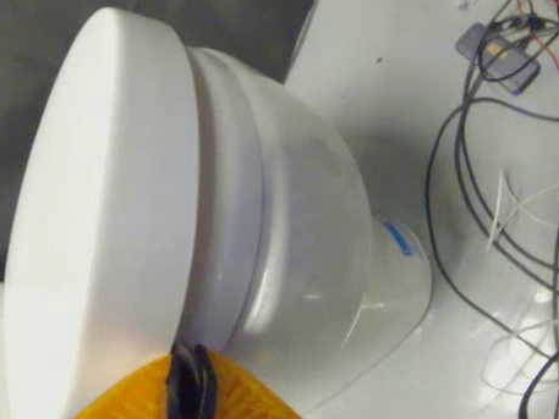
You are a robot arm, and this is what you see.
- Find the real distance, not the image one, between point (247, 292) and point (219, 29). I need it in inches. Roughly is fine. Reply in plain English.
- I'd say 26 inches.
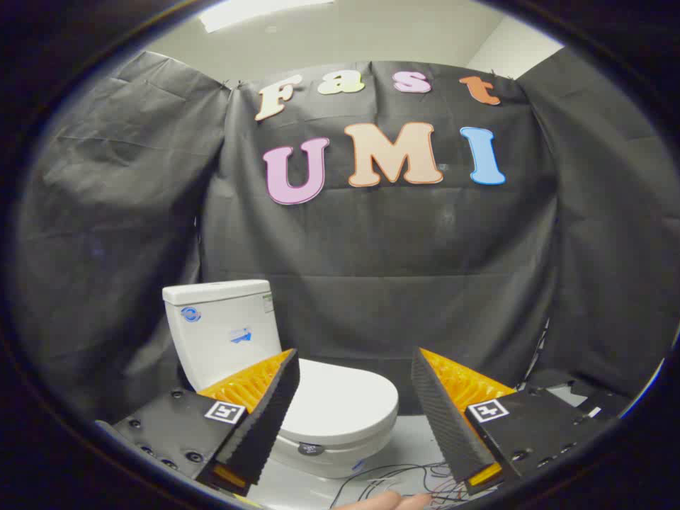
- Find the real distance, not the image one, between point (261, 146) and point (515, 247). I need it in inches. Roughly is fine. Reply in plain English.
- I'd say 48 inches.
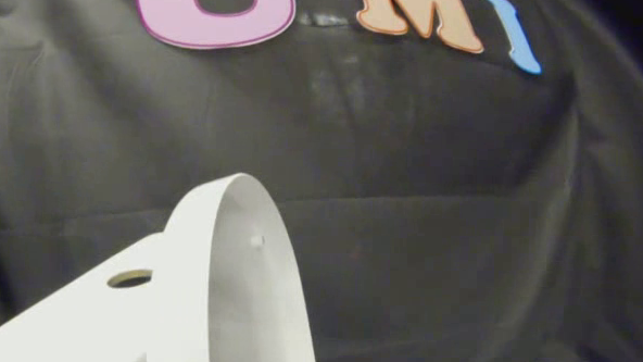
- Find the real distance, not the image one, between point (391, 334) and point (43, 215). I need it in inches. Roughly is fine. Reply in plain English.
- I'd say 29 inches.
